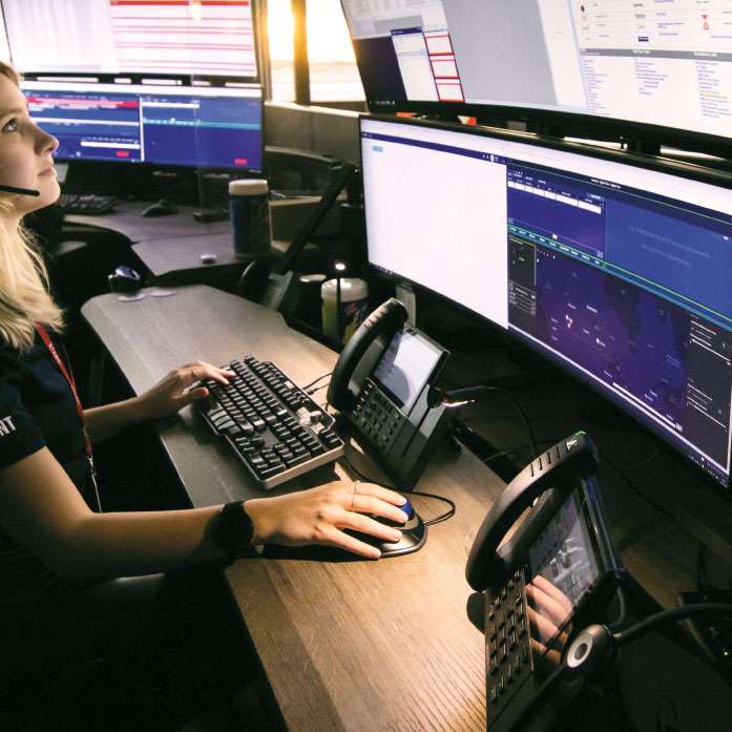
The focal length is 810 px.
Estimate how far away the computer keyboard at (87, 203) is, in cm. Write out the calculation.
Edges: (58, 204), (116, 204)
Real span parallel to the image plane ≈ 22.9 cm
Span in pixels = 116 - 58 = 58 px
Distance = focal length * real span / span in pixels = 810 * 22.9 / 58 = 319.8 cm
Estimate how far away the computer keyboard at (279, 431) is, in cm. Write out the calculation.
Edges: (229, 363), (320, 468)
Real span parallel to the image plane ≈ 22.9 cm
Span in pixels = sqrt((320 - 229)^2 + (468 - 363)^2) = 139 px
Distance = focal length * real span / span in pixels = 810 * 22.9 / 139 = 133.4 cm
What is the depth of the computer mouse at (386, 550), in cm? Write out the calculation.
Edges: (351, 536), (412, 504)
Real span parallel to the image plane ≈ 8.9 cm
Span in pixels = sqrt((412 - 351)^2 + (536 - 504)^2) = 69 px
Distance = focal length * real span / span in pixels = 810 * 8.9 / 69 = 104.5 cm
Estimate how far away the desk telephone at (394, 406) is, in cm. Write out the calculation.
Edges: (347, 340), (438, 440)
Real span parallel to the image plane ≈ 21.1 cm
Span in pixels = sqrt((438 - 347)^2 + (440 - 340)^2) = 135 px
Distance = focal length * real span / span in pixels = 810 * 21.1 / 135 = 126.6 cm
